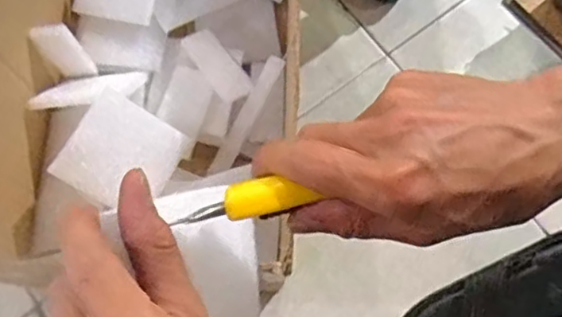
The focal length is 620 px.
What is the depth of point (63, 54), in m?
0.537
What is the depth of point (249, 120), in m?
0.573
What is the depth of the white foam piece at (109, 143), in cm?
49.7
